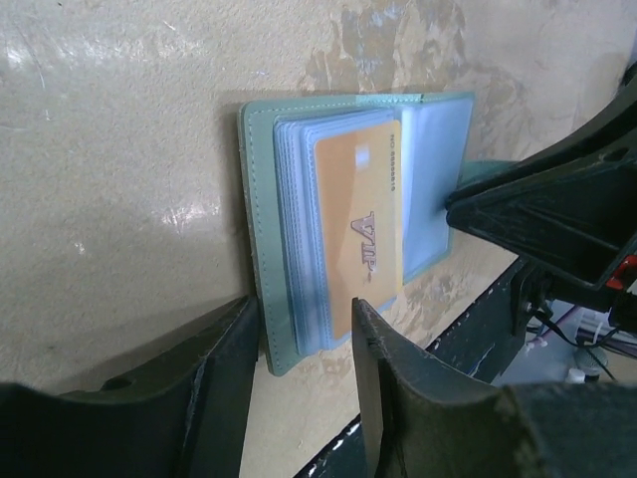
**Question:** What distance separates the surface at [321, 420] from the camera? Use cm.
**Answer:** 20 cm

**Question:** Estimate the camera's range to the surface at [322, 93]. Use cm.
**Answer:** 15 cm

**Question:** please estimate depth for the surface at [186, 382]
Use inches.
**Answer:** 3 in

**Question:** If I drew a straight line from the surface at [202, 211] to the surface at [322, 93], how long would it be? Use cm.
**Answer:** 7 cm

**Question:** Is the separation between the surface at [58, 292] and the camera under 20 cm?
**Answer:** yes

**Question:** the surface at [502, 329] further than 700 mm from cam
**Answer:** no

